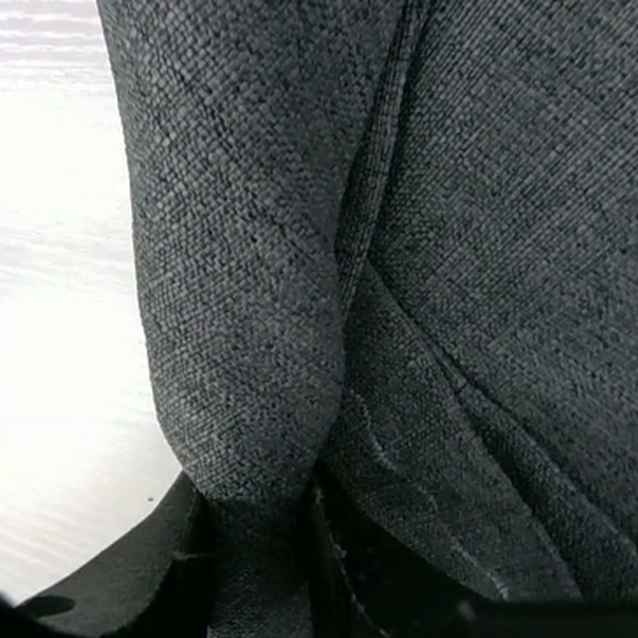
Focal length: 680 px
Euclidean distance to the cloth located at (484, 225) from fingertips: 3 inches
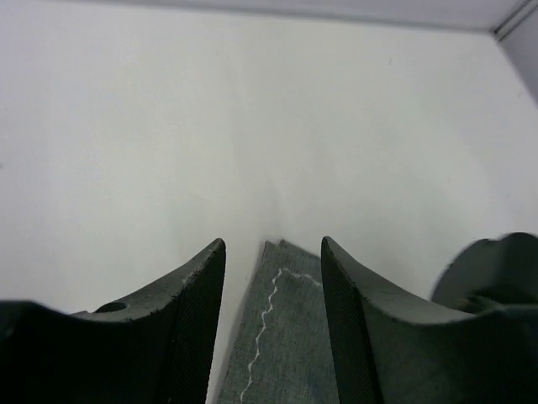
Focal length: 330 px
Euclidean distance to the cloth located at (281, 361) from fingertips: 6 inches
